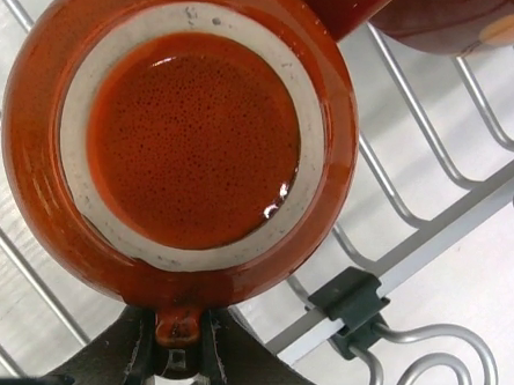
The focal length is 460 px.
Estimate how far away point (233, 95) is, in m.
0.084
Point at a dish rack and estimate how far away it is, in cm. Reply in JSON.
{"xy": [427, 236], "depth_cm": 14.3}
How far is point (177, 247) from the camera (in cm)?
8.7
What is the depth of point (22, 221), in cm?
18.3
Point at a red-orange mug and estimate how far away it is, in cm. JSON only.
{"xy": [181, 128], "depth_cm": 8.3}
